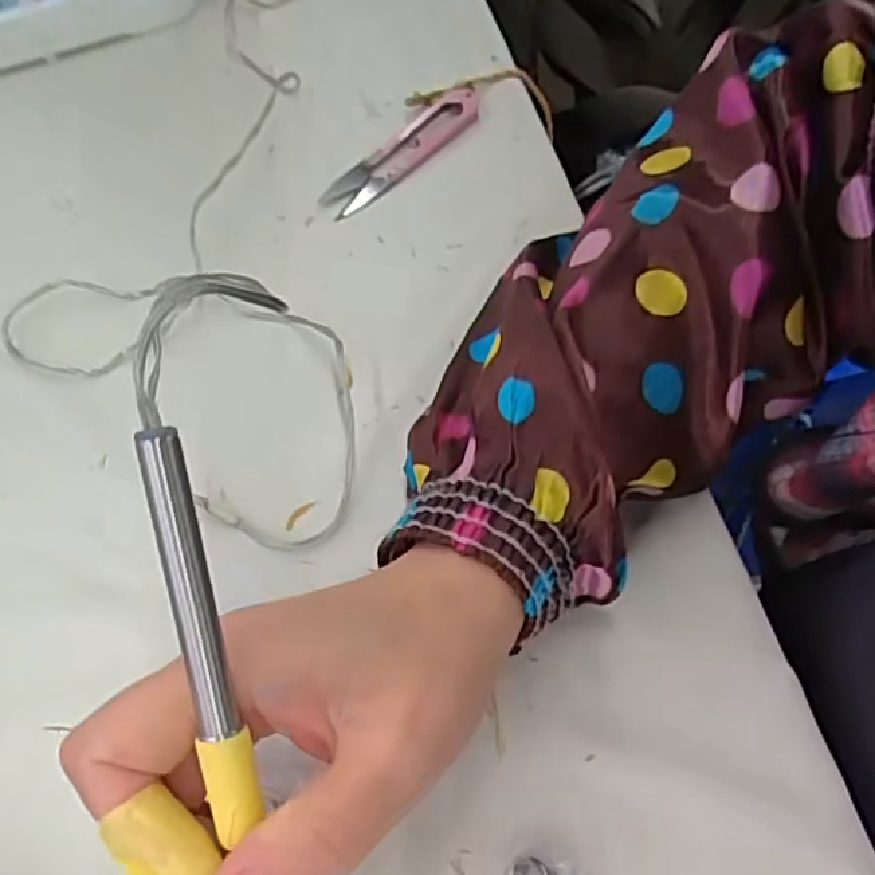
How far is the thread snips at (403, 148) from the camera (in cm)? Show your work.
Endpoints: (334, 216), (478, 90)
Real size ≈ 9.8 cm
Size in the image = √((478 - 334)² + (216 - 90)²) = 191 px
Focal length ≈ 770 px
Distance = focal length · real size / size in the image = 770 · 9.8 / 191 = 39.5 cm
